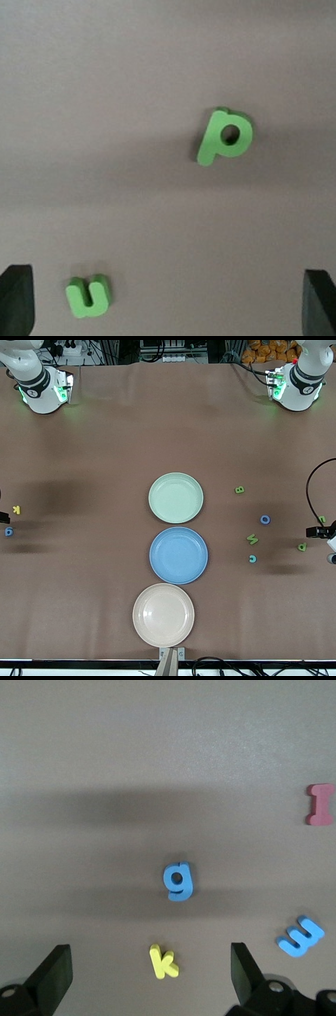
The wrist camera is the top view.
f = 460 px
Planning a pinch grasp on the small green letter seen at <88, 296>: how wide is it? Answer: Probably around 2.7 cm.
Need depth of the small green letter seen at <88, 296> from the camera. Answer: The depth is 28.2 cm.
